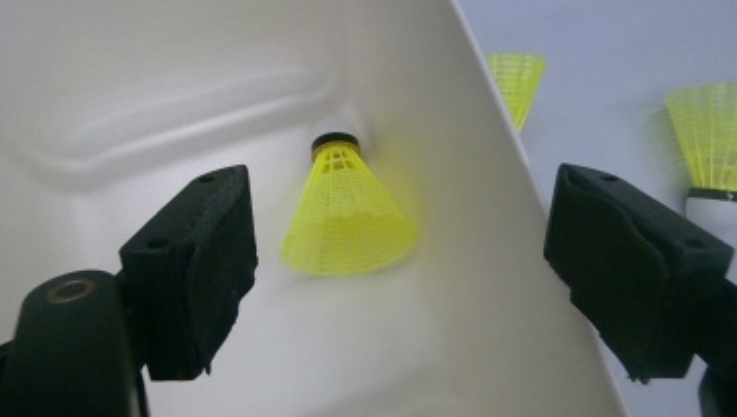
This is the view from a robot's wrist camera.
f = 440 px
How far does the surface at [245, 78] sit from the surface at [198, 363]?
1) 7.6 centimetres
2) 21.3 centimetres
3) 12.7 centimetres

2)

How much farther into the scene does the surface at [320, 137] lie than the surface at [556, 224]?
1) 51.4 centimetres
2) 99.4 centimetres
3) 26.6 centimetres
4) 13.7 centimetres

4)

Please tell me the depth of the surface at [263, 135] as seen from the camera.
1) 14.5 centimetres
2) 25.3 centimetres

2)

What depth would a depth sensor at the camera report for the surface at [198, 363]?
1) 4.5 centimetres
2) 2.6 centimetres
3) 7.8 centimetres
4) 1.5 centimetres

3)

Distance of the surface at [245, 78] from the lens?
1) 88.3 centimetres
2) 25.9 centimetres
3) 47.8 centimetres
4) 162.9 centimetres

2)

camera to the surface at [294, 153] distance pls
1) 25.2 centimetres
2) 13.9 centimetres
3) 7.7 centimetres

1)

